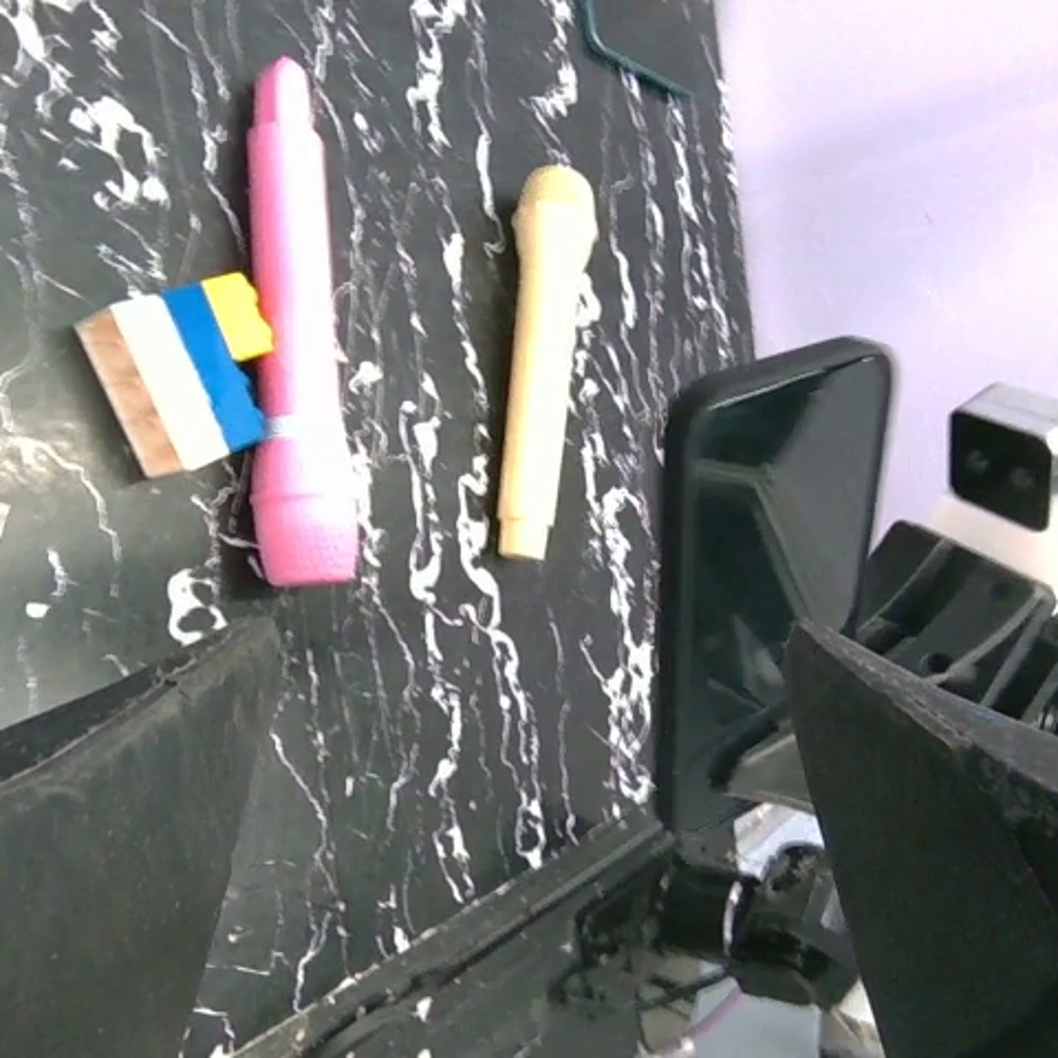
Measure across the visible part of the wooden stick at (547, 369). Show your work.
Physical size: about 23.2 cm
Edges: (537, 559), (558, 165)
Size in the image = sqrt((558 - 537)^2 + (559 - 165)^2) = 395 px
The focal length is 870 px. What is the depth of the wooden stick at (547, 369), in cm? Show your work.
Depth = focal length * physical size / size in the image = 870 * 23.2 / 395 = 51.1 cm
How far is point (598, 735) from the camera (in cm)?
56.2
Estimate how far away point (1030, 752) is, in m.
0.089
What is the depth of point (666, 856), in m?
0.602
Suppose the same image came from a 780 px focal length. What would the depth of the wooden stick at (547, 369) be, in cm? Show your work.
Depth = focal length * physical size / size in the image = 780 * 23.2 / 395 = 45.8 cm
